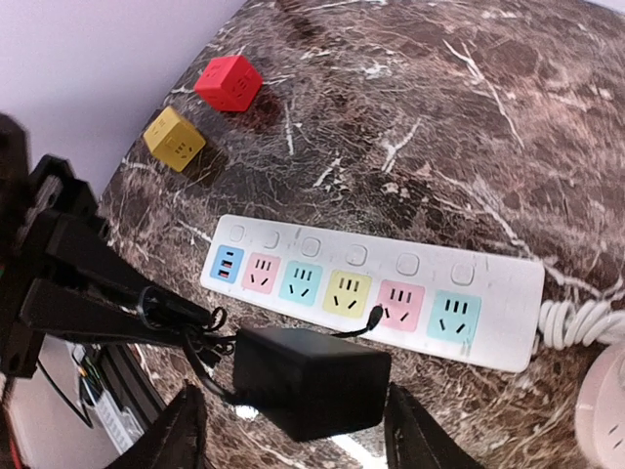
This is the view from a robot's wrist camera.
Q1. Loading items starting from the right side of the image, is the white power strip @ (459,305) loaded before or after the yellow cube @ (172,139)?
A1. Before

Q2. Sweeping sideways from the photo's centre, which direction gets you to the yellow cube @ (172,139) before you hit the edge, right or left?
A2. Left

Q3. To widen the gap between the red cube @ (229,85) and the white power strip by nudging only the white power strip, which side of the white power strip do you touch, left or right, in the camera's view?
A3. Left

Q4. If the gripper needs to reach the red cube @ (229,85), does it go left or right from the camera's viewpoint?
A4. Left

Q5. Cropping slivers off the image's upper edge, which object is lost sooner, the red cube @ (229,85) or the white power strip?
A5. The red cube

